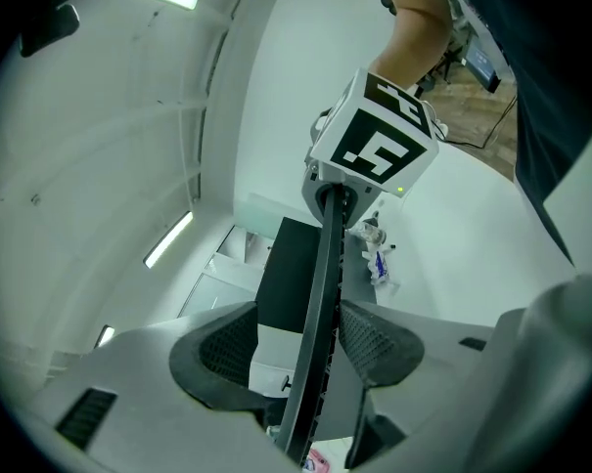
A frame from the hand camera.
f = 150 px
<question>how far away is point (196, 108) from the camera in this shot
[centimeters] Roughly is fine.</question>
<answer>190 centimeters, roughly.</answer>
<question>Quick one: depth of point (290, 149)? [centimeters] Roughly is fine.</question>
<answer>It's 228 centimeters away.</answer>
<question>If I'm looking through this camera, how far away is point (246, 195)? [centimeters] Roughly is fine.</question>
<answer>311 centimeters from the camera.</answer>
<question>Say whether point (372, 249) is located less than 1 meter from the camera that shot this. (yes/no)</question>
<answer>yes</answer>
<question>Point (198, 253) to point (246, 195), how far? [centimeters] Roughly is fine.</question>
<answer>Roughly 162 centimeters in a straight line.</answer>
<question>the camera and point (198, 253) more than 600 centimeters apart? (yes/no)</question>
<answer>no</answer>
